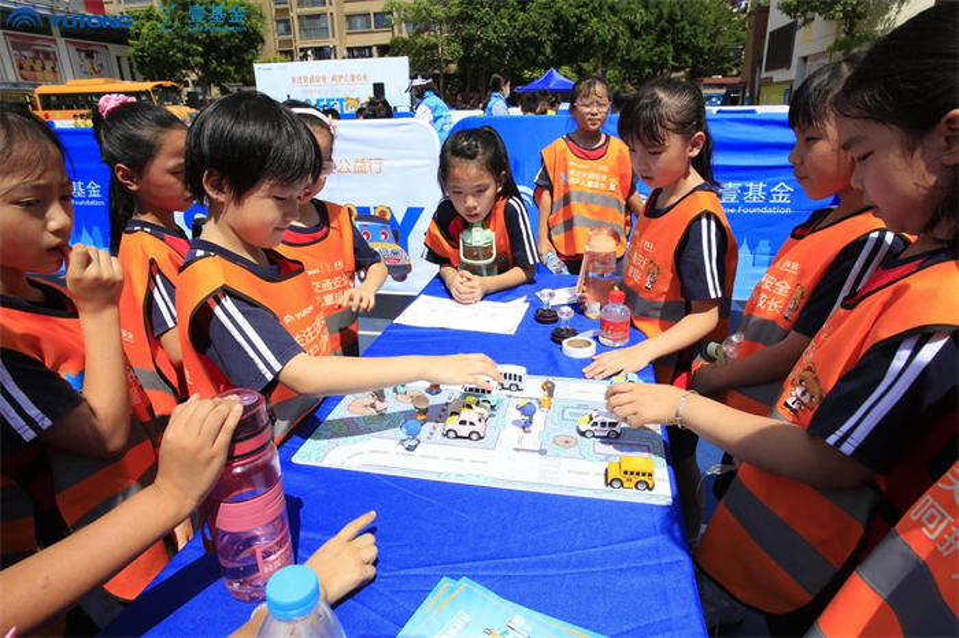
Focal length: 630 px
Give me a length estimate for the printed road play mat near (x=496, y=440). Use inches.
~20.5 in.
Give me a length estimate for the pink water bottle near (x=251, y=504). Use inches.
~9.2 in.
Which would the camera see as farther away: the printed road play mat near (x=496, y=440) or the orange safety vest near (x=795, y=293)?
The orange safety vest.
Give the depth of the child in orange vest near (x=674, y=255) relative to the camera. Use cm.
~132.0 cm.
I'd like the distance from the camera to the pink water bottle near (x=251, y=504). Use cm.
~69.1 cm.
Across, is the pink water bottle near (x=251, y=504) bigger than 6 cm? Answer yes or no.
Yes.
